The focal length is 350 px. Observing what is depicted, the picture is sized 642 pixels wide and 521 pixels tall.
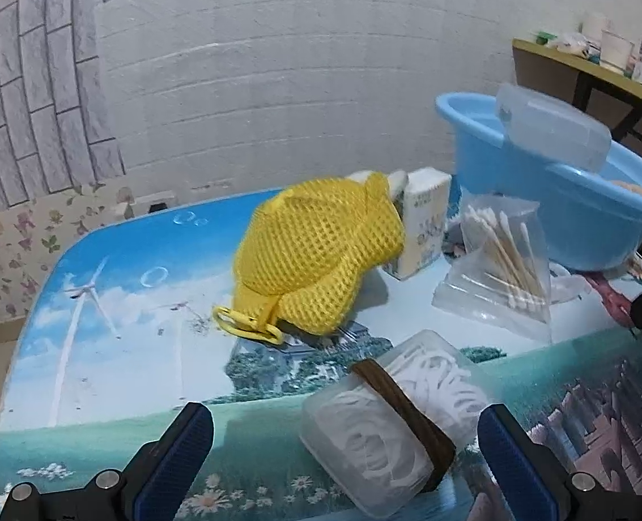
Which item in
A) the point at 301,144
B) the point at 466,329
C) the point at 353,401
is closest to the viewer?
the point at 353,401

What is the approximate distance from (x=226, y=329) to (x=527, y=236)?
0.183 meters

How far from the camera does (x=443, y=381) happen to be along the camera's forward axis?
13.8 centimetres

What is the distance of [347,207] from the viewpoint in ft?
0.555

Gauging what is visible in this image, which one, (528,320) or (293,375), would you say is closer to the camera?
(293,375)

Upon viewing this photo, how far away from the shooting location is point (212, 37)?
547 mm

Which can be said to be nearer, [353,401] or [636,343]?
[353,401]

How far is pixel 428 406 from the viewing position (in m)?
0.125

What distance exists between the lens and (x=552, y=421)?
136 millimetres

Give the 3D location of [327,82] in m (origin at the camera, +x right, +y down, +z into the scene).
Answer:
(0.008, -0.369, 0.653)

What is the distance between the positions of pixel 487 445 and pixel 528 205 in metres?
0.145

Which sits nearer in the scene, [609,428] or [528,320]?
[609,428]

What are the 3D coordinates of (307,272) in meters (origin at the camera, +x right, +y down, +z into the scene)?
(-0.006, 0.006, 0.164)

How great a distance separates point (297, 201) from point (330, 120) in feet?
1.968

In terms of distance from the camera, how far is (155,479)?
64 millimetres

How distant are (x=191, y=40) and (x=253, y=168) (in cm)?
32.2

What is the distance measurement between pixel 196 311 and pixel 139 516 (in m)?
0.160

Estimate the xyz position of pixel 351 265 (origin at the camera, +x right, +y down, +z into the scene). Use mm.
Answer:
(14, 2, 160)

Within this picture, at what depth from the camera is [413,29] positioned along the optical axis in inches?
23.42

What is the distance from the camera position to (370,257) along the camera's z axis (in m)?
0.158

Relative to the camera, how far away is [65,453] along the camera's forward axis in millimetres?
126

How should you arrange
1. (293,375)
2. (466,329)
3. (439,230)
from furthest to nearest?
(439,230) > (466,329) > (293,375)

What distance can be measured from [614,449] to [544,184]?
16.6 centimetres
